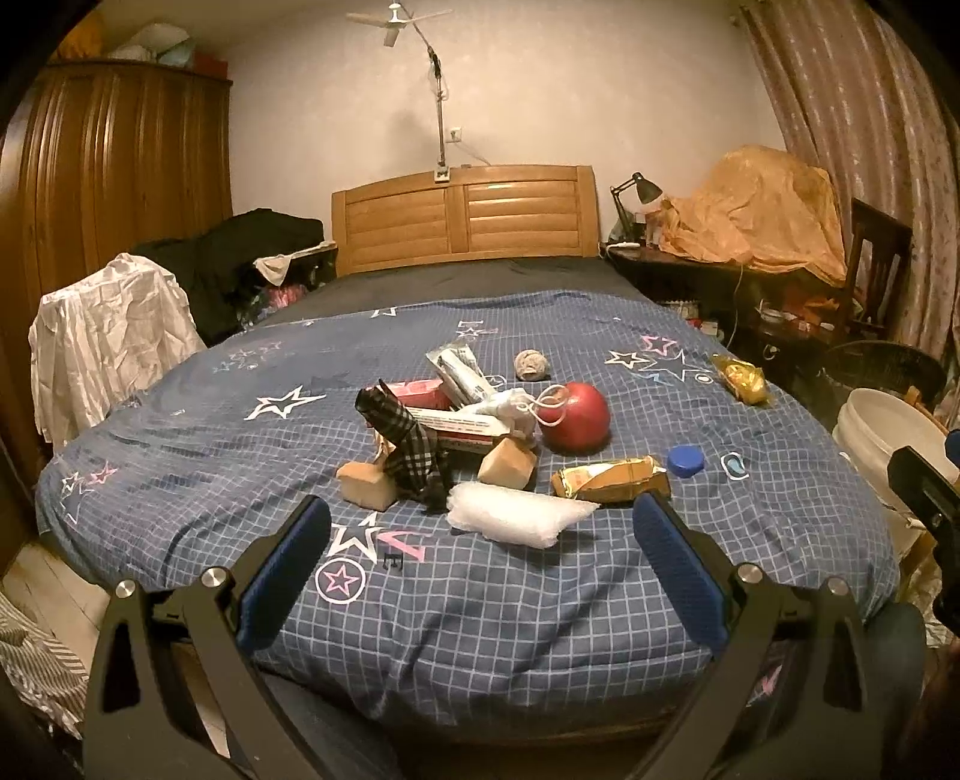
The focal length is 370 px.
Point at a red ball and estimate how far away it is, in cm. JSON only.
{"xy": [581, 431], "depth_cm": 37.3}
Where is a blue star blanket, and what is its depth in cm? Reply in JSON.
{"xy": [421, 624], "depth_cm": 20.7}
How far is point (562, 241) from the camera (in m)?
1.83
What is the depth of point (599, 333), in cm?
71.6
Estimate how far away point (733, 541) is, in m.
0.23
